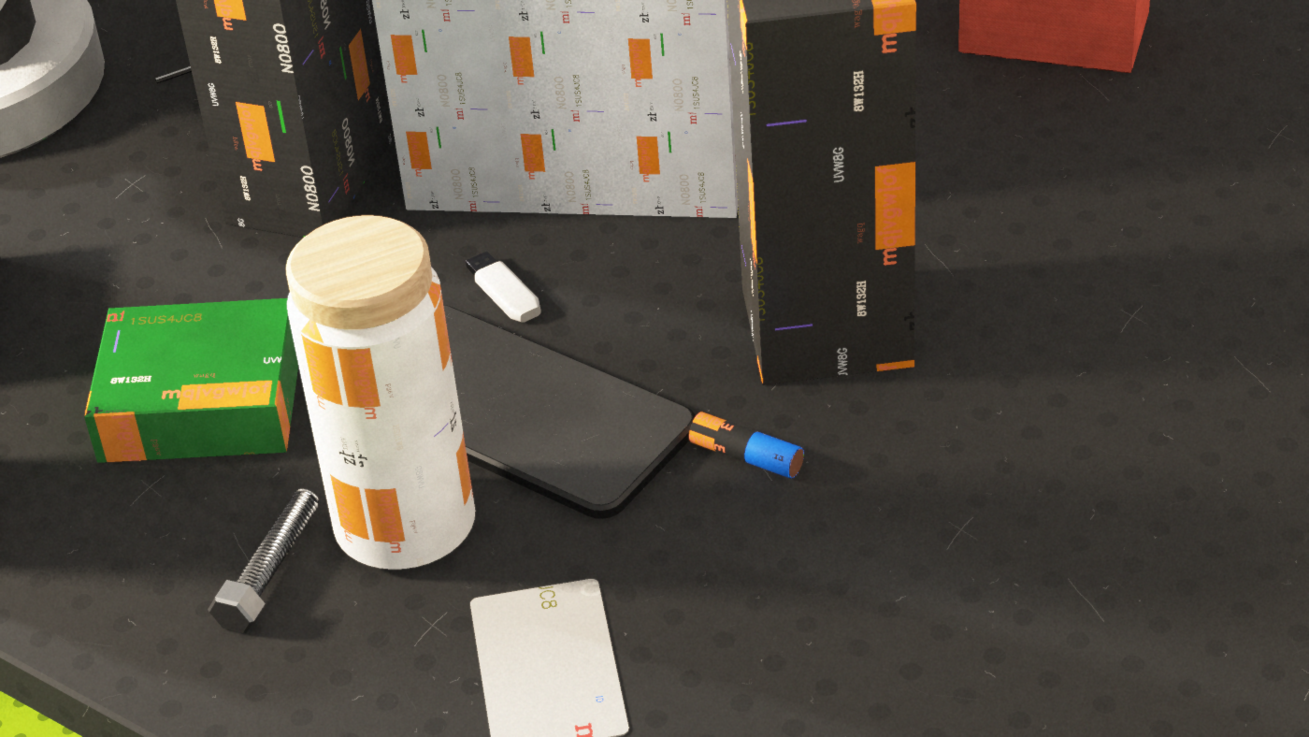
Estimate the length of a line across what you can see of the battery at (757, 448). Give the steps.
Physical size ≈ 5.3 cm
Opposite edges: (691, 424), (801, 464)
Apparent size = √((801 − 691)² + (464 − 424)²) = 117 px
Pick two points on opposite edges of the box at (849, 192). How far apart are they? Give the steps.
Physical size ≈ 8.0 cm
Opposite edges: (737, 192), (914, 192)
Apparent size = 914 − 737 = 177 px
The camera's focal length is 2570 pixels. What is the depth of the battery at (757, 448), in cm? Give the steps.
Depth = focal length × physical size ÷ apparent size = 2570 × 5.3 ÷ 117 = 116.4 cm
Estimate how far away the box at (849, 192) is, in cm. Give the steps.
Depth = focal length × physical size ÷ apparent size = 2570 × 8.0 ÷ 177 = 116.2 cm
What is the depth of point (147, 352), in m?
1.158
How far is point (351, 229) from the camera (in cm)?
101.9
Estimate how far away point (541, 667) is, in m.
1.040
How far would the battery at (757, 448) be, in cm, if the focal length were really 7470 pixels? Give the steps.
Depth = focal length × physical size ÷ apparent size = 7470 × 5.3 ÷ 117 = 338.4 cm
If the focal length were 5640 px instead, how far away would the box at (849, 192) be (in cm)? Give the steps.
Depth = focal length × physical size ÷ apparent size = 5640 × 8.0 ÷ 177 = 254.9 cm
